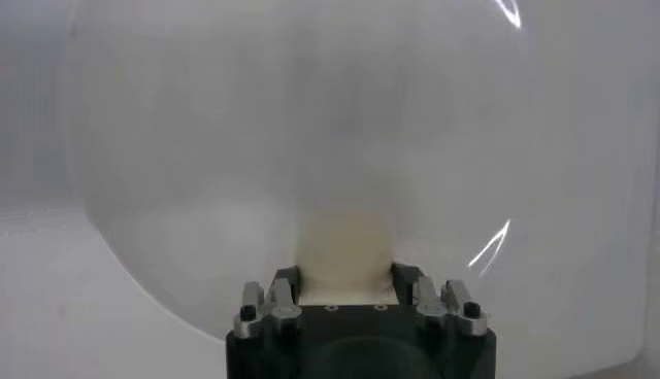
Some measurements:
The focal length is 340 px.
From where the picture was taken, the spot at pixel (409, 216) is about 262 mm away.
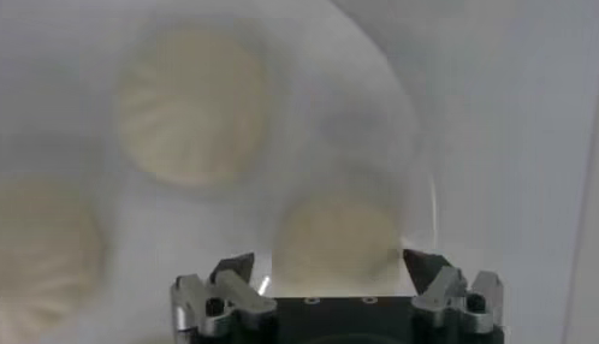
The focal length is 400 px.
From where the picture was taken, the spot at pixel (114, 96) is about 205 mm away.
